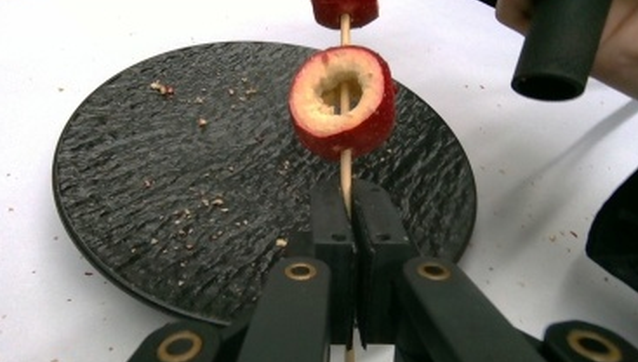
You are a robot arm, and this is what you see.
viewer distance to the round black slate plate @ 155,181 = 0.18 m
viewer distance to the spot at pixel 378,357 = 0.15 m
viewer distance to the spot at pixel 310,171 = 0.21 m
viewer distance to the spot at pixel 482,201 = 0.23 m
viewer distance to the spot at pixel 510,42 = 0.41 m
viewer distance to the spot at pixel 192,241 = 0.16 m
